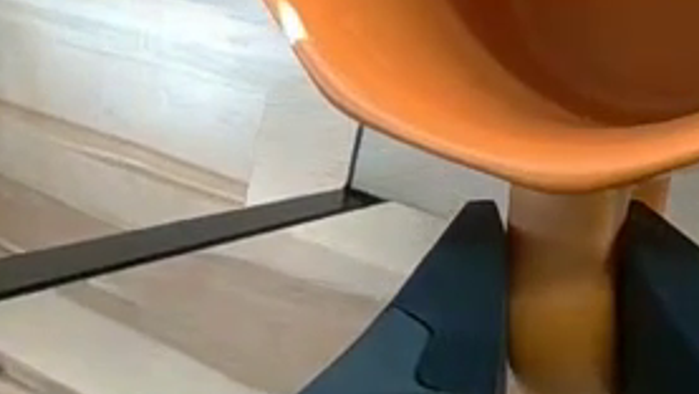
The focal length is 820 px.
From the camera, how far is the spot at column 198, row 344?
A: 1108 mm
B: 322 mm
C: 174 mm
D: 597 mm
B
Which one is more in the foreground, the spot at column 299, row 289 or the spot at column 432, row 334?
A: the spot at column 299, row 289
B: the spot at column 432, row 334
B
I need the actual distance from the spot at column 432, row 334 to the spot at column 11, row 178, not the on-screen one.
A: 106 mm
B: 328 mm
C: 577 mm
D: 187 mm
B
So is the spot at column 11, row 178 further from the camera than 600 mm, would you say?
A: No
B: Yes
A
